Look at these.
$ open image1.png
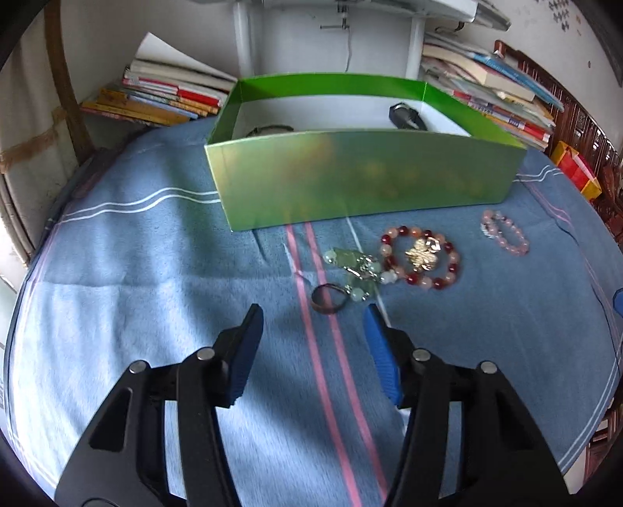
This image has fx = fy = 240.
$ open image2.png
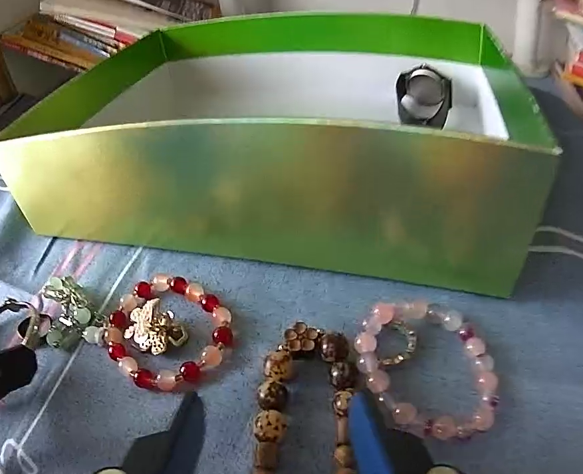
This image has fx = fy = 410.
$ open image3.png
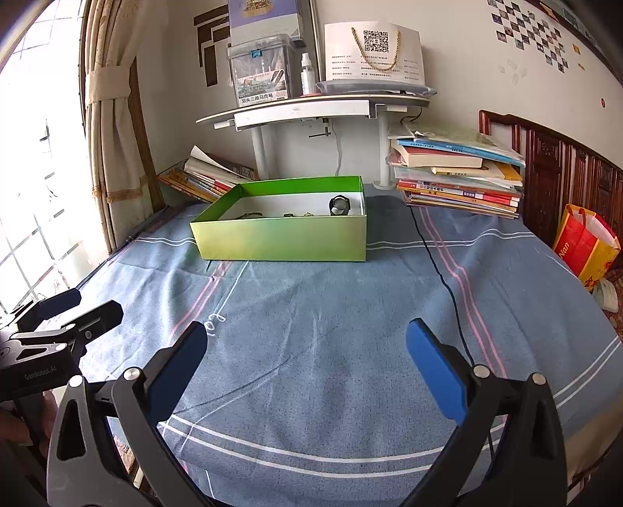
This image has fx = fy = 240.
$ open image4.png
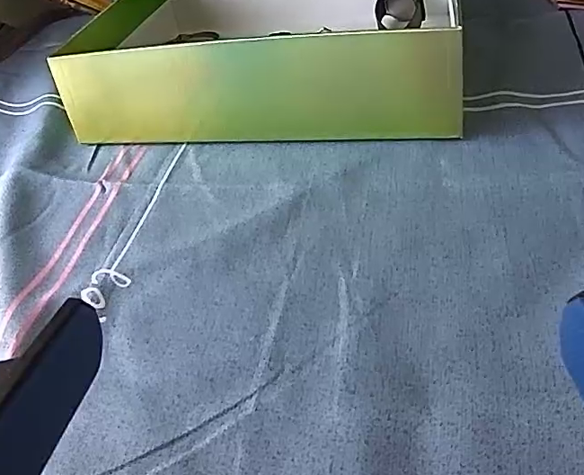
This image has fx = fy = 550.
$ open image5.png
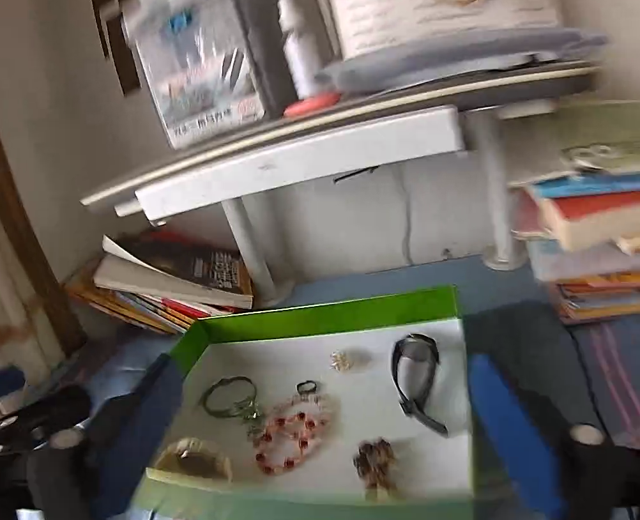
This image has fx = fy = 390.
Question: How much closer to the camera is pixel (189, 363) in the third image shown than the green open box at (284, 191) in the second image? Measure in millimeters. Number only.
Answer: 71

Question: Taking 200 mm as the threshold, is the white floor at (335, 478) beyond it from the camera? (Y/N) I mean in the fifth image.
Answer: Y.

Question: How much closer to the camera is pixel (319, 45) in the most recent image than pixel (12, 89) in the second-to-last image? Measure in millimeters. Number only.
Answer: 129

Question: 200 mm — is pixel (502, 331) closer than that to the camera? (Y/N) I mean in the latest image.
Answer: N.

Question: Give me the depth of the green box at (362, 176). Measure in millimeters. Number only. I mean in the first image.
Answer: 151

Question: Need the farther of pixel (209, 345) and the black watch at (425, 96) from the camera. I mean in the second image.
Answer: black watch at (425, 96)

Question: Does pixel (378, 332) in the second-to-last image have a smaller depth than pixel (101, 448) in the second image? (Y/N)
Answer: N.

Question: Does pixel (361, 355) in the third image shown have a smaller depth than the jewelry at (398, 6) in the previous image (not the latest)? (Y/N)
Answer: Y.

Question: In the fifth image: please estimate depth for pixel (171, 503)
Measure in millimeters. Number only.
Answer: 237

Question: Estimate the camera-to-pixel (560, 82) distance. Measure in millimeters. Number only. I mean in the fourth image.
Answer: 348

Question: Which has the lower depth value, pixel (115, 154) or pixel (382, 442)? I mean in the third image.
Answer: pixel (382, 442)

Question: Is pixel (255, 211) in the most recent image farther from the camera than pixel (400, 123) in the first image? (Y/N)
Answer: Y.

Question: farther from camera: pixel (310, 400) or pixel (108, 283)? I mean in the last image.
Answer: pixel (108, 283)

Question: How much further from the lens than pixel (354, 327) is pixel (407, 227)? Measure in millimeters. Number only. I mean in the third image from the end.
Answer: 164

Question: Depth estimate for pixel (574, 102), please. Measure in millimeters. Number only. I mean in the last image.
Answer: 376

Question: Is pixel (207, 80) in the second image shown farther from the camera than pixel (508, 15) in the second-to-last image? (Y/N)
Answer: N.

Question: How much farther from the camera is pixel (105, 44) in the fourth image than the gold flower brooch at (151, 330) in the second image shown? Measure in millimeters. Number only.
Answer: 251

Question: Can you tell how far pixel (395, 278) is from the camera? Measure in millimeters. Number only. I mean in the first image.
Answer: 144

